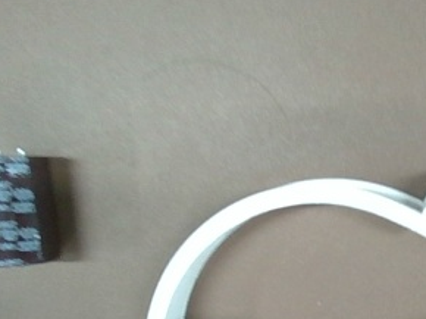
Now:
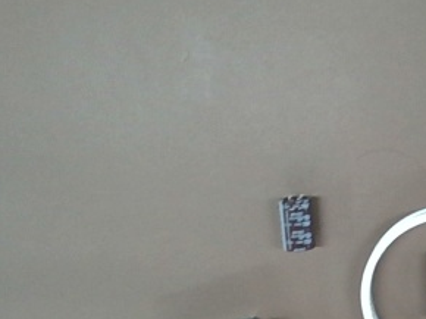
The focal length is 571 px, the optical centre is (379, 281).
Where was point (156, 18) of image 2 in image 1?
out of view
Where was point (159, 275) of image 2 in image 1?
out of view
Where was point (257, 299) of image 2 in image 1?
out of view
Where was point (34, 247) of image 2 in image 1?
out of view
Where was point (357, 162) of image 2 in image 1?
[142, 83]
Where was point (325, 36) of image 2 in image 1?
out of view
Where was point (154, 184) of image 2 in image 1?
out of view
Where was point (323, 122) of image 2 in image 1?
out of view
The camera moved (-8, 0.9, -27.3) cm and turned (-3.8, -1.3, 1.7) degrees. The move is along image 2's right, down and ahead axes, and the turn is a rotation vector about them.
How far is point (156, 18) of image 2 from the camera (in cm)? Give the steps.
Match in image 1: out of view, so can't triangulate
Estimated depth ≈ 48.8 cm
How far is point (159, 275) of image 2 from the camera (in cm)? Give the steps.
Match in image 1: out of view, so can't triangulate
Estimated depth ≈ 55.8 cm
